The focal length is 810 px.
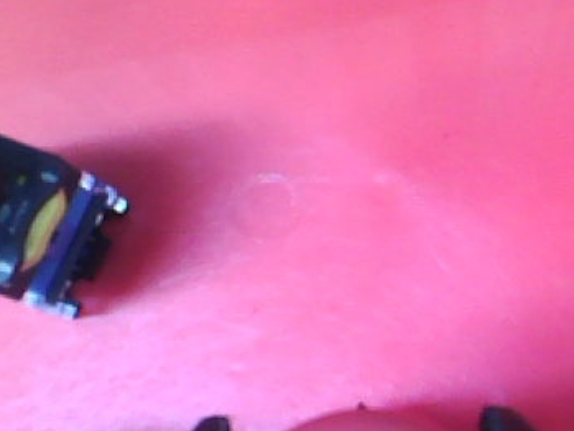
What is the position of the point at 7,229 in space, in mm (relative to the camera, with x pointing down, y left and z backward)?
(3, 51, -153)

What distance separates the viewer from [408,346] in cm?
17.1

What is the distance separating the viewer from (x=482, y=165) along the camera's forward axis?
179 millimetres

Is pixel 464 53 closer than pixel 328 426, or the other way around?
pixel 328 426

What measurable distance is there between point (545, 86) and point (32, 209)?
0.369ft

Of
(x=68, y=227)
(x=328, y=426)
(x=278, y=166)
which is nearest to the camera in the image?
(x=328, y=426)

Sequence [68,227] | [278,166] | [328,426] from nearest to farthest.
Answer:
[328,426] < [68,227] < [278,166]

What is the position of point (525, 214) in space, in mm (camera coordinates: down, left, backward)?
(0, -52, -174)

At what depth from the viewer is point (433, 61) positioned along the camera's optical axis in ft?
0.619

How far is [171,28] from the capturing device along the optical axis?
20.4cm

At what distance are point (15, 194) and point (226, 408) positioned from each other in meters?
0.061

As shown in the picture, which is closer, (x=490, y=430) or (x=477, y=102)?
(x=490, y=430)

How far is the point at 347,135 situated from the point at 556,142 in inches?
1.85

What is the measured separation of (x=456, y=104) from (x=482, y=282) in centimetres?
4.2

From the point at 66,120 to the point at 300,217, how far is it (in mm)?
63

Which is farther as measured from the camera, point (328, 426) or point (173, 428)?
point (173, 428)

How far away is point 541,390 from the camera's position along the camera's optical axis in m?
0.163

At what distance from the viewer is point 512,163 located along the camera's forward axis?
0.584ft

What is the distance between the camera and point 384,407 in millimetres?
168

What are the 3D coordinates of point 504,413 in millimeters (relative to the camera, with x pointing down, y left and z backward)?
(28, -31, -111)

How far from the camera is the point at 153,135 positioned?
19.6 centimetres

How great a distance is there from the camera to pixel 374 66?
0.627 feet

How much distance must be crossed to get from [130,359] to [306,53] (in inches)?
3.22
